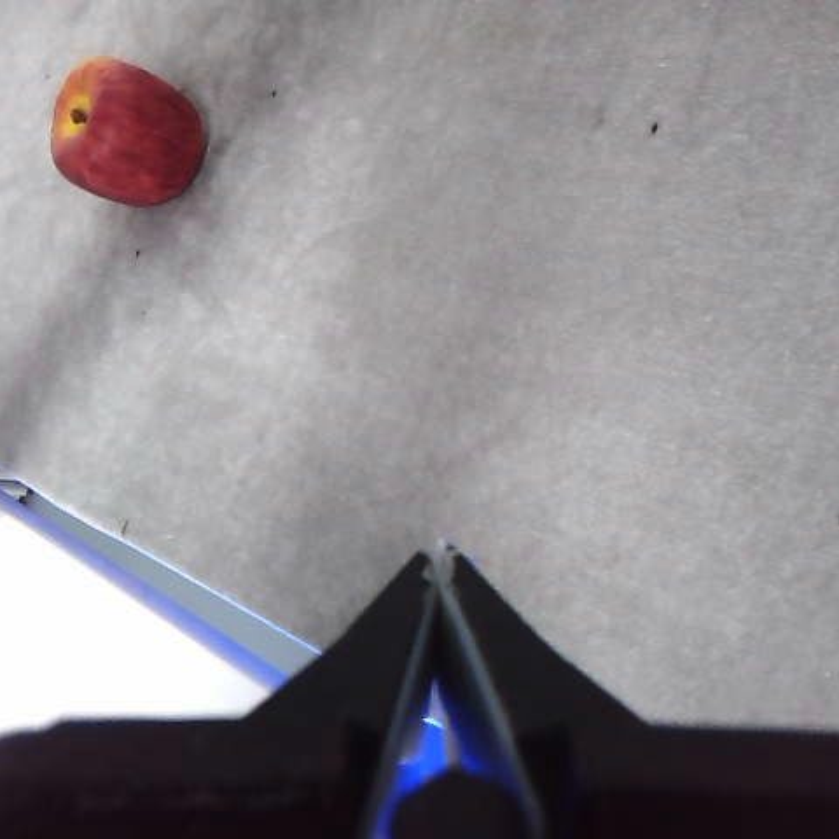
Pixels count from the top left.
For alignment with the white box at (67, 612), the direction of travel is left.
The forward distance from the fingertips along the tool axis to the white box at (67, 612) is 26.0cm.
